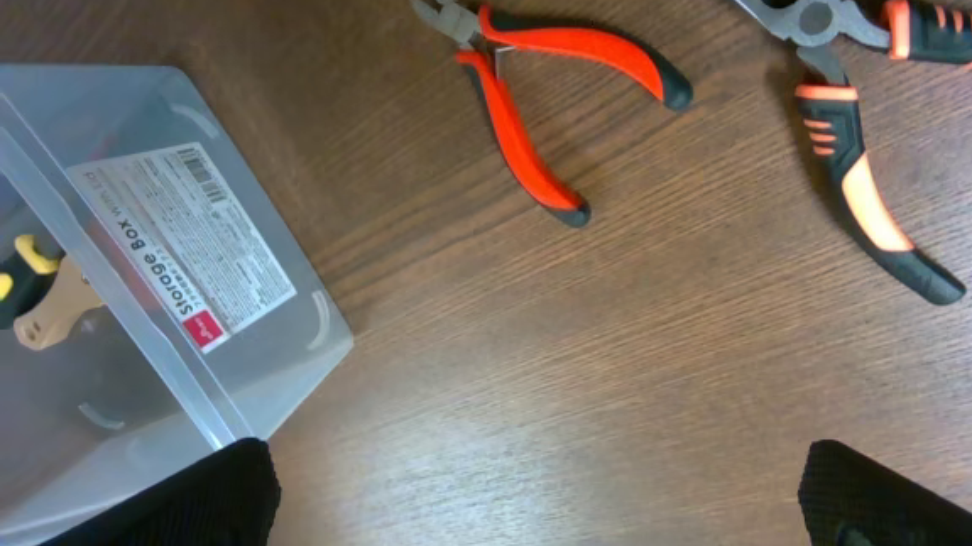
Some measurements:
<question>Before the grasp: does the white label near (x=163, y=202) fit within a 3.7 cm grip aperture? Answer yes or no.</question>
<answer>No</answer>
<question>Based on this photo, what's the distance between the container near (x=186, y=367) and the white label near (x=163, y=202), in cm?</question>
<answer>7.0 cm</answer>
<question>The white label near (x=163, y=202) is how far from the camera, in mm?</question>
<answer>220 mm</answer>
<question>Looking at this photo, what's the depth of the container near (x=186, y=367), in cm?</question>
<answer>19.9 cm</answer>
